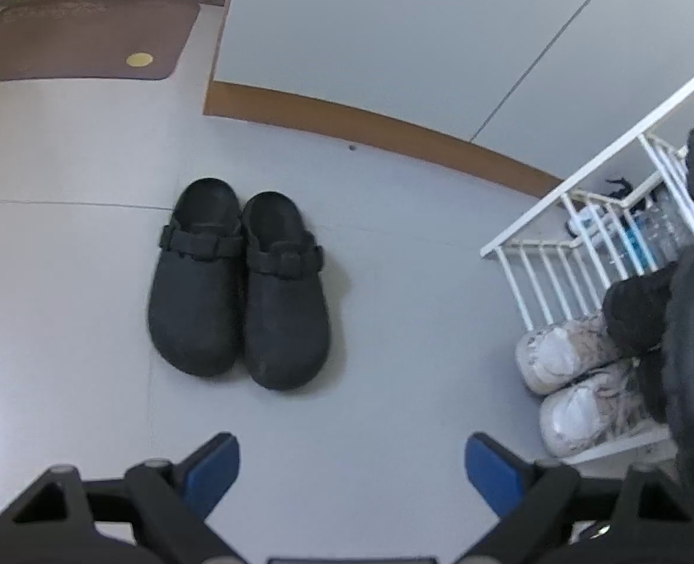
Question: Need depth of point column 554, row 315 from the camera. A rough figure will do.
Answer: 786 mm.

Question: Say the depth of point column 650, row 92. A rough figure will do.
Answer: 639 mm.

Question: How far into the scene is point column 365, row 73, counting from the camera? A rough figure will do.
Answer: 660 mm.

